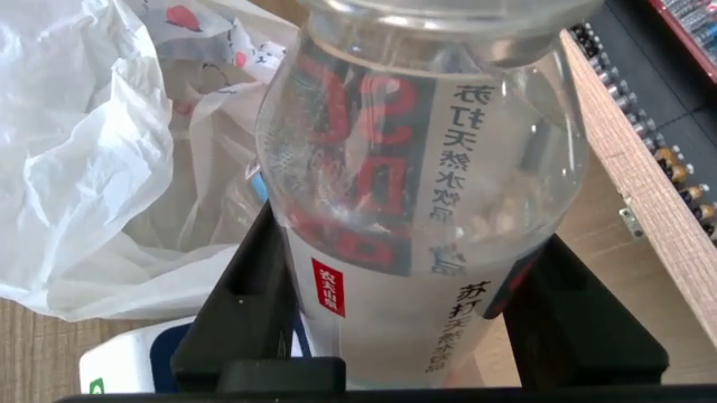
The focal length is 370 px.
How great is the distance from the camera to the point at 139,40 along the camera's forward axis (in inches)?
7.47

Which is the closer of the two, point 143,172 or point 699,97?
point 143,172

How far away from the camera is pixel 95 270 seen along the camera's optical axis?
0.488 feet

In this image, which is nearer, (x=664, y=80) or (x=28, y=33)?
(x=28, y=33)

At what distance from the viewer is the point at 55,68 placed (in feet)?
0.548

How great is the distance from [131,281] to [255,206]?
9.6 centimetres

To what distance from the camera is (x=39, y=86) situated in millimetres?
162

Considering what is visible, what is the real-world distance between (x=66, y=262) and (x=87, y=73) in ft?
0.303

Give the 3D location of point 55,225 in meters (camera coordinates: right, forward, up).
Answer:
(-0.119, 0.144, -0.010)

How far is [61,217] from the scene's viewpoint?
0.482 feet

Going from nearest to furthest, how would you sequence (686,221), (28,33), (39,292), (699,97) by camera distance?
(39,292), (28,33), (686,221), (699,97)

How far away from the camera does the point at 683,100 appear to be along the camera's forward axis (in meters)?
1.586

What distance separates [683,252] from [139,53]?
34.1 cm

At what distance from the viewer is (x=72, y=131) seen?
16.4 cm

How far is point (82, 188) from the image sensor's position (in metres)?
0.156

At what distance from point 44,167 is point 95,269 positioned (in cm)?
4.9

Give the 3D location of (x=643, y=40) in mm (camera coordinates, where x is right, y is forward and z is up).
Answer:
(1399, 1709, 767)

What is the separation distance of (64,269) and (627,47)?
92.56 inches

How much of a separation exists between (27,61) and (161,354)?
145 millimetres

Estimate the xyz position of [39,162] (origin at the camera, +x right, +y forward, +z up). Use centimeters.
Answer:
(-13.3, 15.3, 1.6)

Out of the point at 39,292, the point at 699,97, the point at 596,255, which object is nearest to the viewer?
the point at 39,292

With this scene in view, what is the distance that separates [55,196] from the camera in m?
0.150

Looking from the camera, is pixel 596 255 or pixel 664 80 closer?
pixel 596 255
